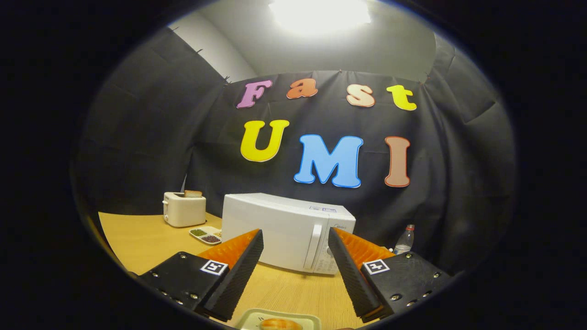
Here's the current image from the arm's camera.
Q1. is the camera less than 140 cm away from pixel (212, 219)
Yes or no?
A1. yes

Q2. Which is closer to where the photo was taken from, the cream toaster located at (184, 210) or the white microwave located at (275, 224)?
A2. white microwave

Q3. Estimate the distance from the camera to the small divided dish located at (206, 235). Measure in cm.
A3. 47.9

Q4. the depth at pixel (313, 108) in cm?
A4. 82.5

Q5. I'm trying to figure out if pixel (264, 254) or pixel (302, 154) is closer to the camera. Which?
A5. pixel (264, 254)

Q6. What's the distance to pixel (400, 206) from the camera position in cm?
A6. 60.4

